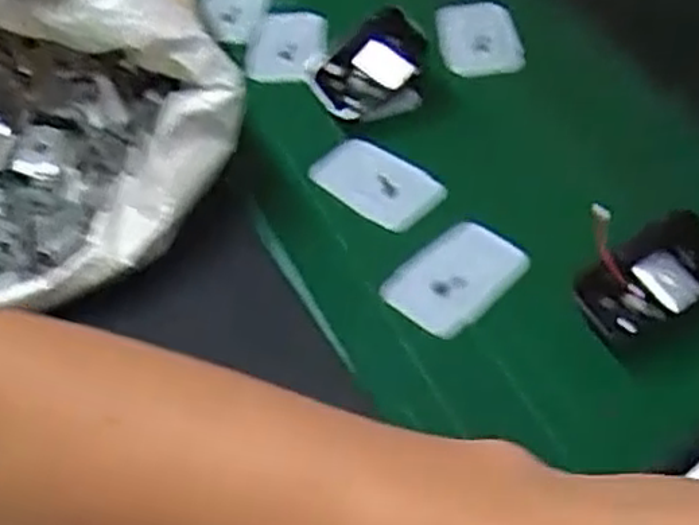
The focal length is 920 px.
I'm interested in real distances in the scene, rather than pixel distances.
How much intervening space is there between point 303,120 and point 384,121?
50 millimetres

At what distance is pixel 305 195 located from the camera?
0.517m

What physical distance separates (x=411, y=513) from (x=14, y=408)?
4.79 inches

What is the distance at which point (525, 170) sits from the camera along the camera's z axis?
2.003 ft

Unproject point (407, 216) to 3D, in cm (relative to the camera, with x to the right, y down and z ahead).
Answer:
(3.2, -2.5, 50.2)

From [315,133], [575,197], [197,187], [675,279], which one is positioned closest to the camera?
[675,279]

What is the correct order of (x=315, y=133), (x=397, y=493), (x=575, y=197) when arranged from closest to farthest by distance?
(x=397, y=493)
(x=315, y=133)
(x=575, y=197)

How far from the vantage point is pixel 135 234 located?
45.8cm

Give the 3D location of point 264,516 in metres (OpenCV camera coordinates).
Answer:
(-0.024, 0.072, 0.258)

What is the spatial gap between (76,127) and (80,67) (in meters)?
0.039

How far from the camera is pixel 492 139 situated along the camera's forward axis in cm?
58.6

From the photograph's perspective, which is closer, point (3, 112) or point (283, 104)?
point (3, 112)

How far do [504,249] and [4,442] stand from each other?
0.279 meters

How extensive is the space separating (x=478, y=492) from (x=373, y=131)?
1.114 feet

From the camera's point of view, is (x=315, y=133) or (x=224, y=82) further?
(x=315, y=133)

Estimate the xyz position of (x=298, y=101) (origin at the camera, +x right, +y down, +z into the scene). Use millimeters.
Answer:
(-32, -101, 588)

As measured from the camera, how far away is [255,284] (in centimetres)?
46.8

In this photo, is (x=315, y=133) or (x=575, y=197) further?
(x=575, y=197)

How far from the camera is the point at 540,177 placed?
61.2 cm

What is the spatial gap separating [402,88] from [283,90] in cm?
8.2

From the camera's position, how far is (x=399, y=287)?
18.61 inches

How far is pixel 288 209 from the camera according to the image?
0.504 m

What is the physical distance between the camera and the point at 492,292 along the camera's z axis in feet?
1.515
